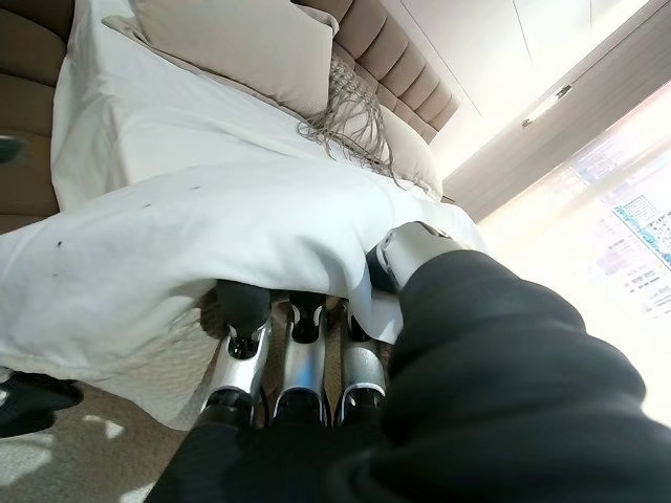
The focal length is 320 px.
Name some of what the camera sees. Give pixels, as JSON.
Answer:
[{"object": "pillow", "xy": [232, 41]}, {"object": "headboard", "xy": [389, 64]}]

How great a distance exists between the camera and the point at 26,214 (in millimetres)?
472

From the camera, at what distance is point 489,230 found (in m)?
2.63
